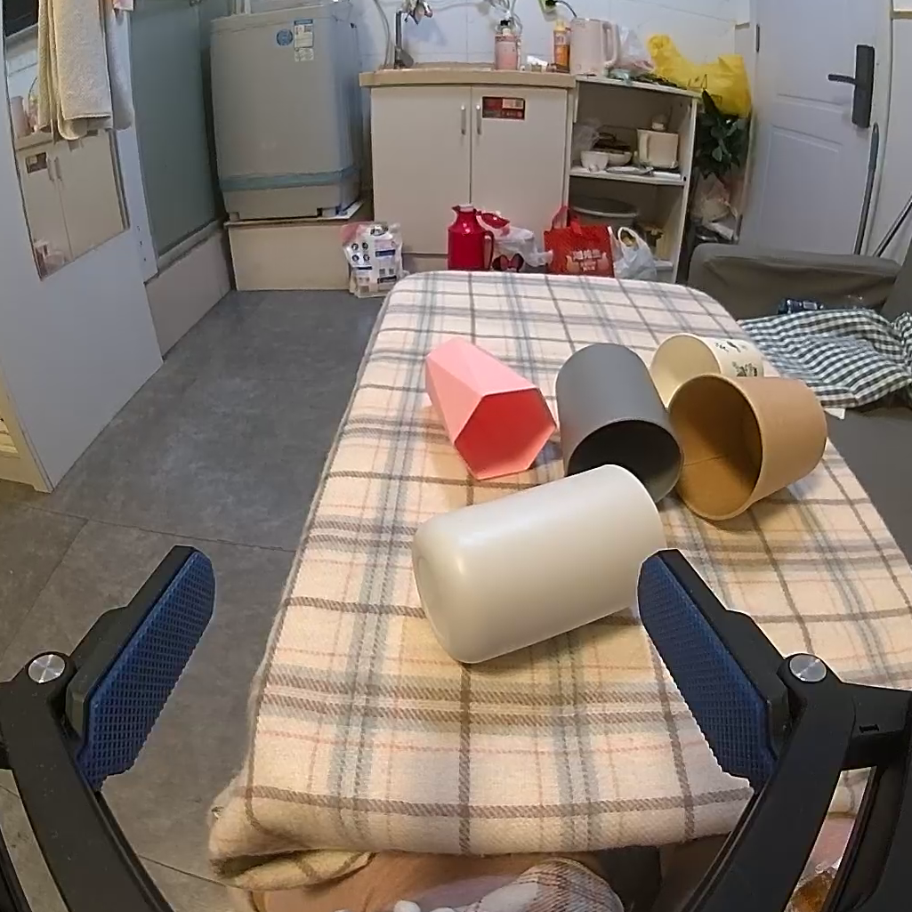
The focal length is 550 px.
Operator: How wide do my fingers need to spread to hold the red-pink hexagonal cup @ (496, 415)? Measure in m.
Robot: 0.058 m
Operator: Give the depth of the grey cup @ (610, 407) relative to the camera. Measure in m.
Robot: 0.294 m
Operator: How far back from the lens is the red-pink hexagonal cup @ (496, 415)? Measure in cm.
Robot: 32.4 cm
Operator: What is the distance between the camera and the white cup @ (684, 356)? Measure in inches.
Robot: 14.8 in
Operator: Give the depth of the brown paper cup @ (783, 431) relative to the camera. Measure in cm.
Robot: 26.7 cm
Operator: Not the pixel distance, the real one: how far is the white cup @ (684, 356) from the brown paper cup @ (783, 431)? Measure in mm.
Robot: 122 mm
